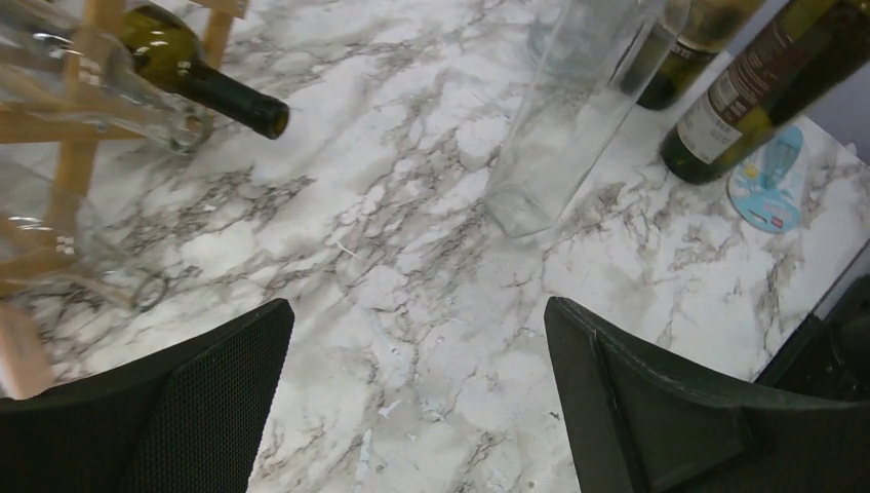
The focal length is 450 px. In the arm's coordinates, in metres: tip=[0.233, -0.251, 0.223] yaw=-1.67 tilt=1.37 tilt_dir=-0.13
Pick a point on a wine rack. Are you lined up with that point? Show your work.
Wine rack: at (26, 127)
Spot straight below the gripper: (383, 408)
Error right in the image ≈ -0.212 m
Error up in the image ≈ 0.124 m
Image right, in the arm's axes = (cos(yaw), sin(yaw)) = (cos(-1.67), sin(-1.67)) = (-0.099, -0.995)
Image up, in the arm's axes = (-sin(yaw), cos(yaw)) = (0.995, -0.099)
Move = error right × image right + error up × image up = -0.212 × (-0.099, -0.995) + 0.124 × (0.995, -0.099) = (0.144, 0.199) m
New position = tip + move = (0.233, -0.251) + (0.144, 0.199) = (0.377, -0.052) m
Distance to move = √(0.144² + 0.199²) = 0.246 m
Lined up (within 0.02 m)? 0.246 ≥ 0.02, so no
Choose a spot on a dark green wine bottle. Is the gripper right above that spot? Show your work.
Dark green wine bottle: at (693, 57)
Spot straight below the gripper: (383, 408)
Error right in the image ≈ 0.283 m
Error up in the image ≈ 0.325 m
Image right, in the arm's axes = (cos(yaw), sin(yaw)) = (cos(-1.67), sin(-1.67)) = (-0.099, -0.995)
Image up, in the arm's axes = (-sin(yaw), cos(yaw)) = (0.995, -0.099)
Move = error right × image right + error up × image up = 0.283 × (-0.099, -0.995) + 0.325 × (0.995, -0.099) = (0.295, -0.314) m
New position = tip + move = (0.233, -0.251) + (0.295, -0.314) = (0.528, -0.565) m
Distance to move = √(0.295² + (-0.314)²) = 0.431 m
Lined up (within 0.02 m)? 0.431 ≥ 0.02, so no
